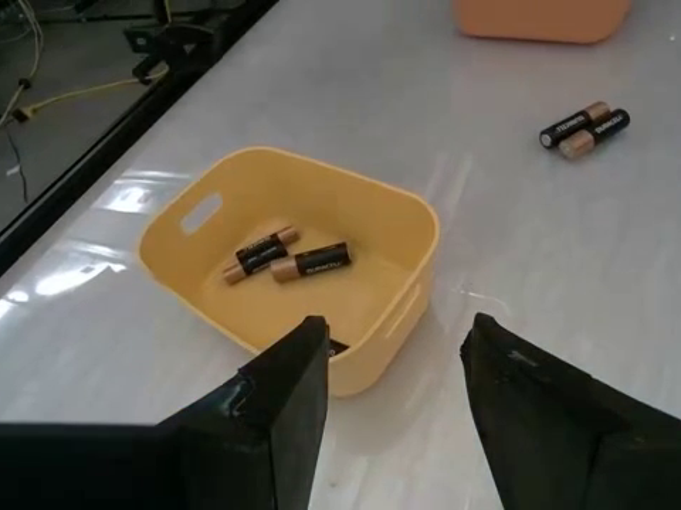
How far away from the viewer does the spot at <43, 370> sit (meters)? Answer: The spot at <43, 370> sits about 0.29 meters away.
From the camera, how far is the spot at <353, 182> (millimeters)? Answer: Looks like 248 millimeters.
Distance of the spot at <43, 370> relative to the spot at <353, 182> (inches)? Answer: Somewhere around 9 inches.
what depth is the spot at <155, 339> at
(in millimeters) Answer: I'd estimate 286 millimeters.
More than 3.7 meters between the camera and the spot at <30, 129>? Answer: No.
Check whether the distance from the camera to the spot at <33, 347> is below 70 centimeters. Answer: Yes.
